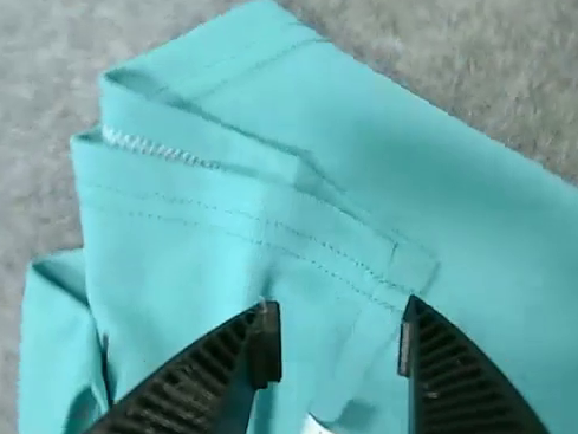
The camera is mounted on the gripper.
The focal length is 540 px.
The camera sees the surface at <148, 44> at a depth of 6.5 in.
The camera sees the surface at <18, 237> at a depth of 6.9 in.
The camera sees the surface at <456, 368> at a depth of 3.9 in.
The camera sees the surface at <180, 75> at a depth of 6.5 in.
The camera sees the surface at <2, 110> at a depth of 6.7 in.
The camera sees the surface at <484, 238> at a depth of 6.3 in.
